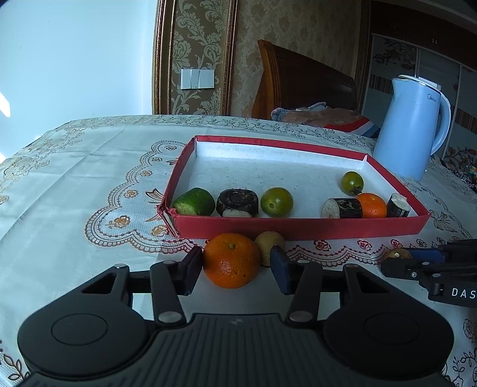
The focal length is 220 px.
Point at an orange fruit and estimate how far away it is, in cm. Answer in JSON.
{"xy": [231, 258], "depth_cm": 13.8}
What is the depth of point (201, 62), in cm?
83.9
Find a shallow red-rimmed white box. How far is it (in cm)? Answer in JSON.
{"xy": [216, 164], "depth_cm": 32.8}
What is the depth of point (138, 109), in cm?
78.6
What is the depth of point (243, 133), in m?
0.479
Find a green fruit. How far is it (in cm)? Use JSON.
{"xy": [277, 200], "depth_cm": 21.9}
